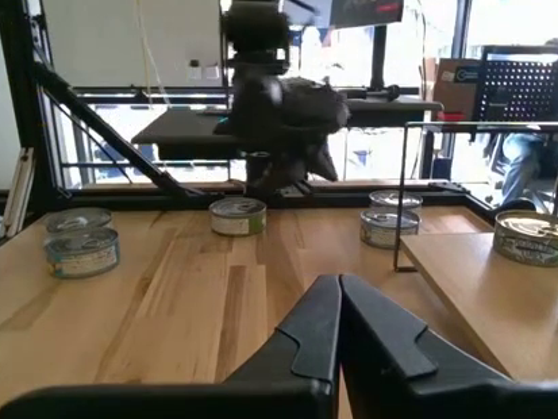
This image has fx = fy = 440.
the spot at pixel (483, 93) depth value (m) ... 2.25
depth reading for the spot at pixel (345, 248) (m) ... 0.61
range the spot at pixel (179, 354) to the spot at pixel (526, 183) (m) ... 3.13
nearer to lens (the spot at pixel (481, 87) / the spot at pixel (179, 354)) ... spot at pixel (179, 354)
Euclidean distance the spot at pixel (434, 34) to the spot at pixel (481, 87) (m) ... 1.36
